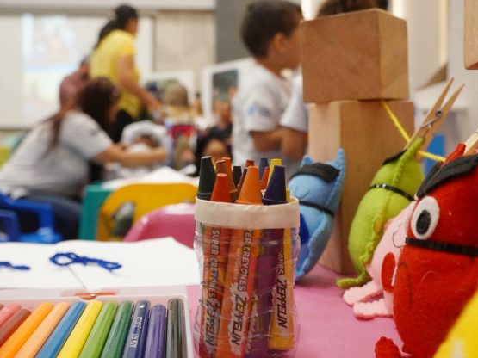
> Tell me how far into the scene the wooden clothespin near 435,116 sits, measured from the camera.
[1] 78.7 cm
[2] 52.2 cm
[2] 52.2 cm
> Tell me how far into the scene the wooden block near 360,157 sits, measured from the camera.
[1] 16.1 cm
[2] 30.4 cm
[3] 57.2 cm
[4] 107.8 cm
[3] 57.2 cm
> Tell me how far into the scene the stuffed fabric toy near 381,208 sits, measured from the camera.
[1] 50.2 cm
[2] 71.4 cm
[1] 50.2 cm
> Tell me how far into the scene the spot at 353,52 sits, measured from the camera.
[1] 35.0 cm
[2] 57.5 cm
[2] 57.5 cm
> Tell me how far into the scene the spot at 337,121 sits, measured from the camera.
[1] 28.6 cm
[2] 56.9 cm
[2] 56.9 cm
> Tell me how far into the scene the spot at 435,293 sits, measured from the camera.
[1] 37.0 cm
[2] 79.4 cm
[1] 37.0 cm
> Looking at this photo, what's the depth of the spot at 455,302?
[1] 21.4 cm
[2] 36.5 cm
[2] 36.5 cm
